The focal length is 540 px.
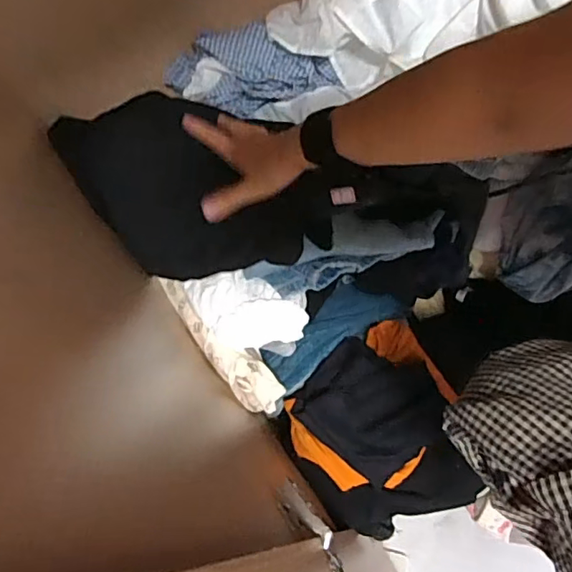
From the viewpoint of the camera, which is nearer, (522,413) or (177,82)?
(522,413)

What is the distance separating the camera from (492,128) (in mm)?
390

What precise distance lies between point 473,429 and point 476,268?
538 millimetres

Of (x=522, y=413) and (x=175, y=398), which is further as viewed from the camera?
(x=175, y=398)

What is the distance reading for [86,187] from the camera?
686mm

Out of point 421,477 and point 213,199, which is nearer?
point 213,199

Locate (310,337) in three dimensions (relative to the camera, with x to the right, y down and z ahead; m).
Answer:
(0.039, 0.075, 0.747)

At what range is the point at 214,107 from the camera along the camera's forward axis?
0.706 metres

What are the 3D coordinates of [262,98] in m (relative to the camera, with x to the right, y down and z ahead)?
(-0.022, -0.230, 0.715)

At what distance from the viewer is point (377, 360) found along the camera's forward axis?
74.9 centimetres

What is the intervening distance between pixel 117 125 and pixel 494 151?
1.515ft

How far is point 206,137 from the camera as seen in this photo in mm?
617

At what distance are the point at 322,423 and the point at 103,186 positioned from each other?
40.4 cm

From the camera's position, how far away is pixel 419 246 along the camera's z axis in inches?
27.64

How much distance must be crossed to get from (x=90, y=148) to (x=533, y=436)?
588mm

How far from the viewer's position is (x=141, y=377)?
24.95 inches

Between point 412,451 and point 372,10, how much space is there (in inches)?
21.97

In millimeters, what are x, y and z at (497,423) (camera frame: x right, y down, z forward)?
(147, 96, 352)

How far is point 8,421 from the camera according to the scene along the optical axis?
21.79 inches

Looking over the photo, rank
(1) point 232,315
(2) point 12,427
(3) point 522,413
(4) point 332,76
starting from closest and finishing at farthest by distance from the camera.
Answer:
(3) point 522,413 < (2) point 12,427 < (1) point 232,315 < (4) point 332,76

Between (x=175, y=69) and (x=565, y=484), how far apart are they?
0.638 meters

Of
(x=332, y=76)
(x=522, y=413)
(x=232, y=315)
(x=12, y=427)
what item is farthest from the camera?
(x=332, y=76)

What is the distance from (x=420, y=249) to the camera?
0.705 m
